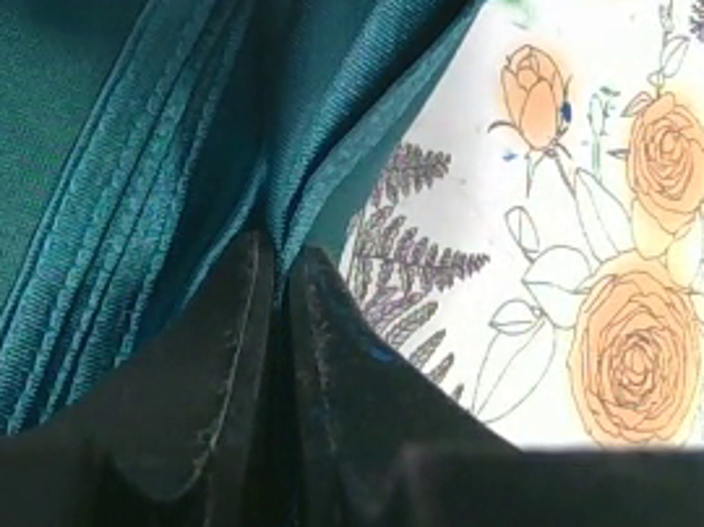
- viewer distance to the point at (285, 254) (cm): 14
- depth at the point at (293, 228) (cm): 14
- d(the point at (282, 243), the point at (311, 439)) (cm): 6
- depth at the point at (202, 196) (cm): 14
- real distance the point at (225, 136) to the point at (293, 228) (cm): 2
- the point at (311, 439) compared to the point at (282, 243), nearer: point at (311, 439)
- the point at (225, 136) distance to camera (cm): 14
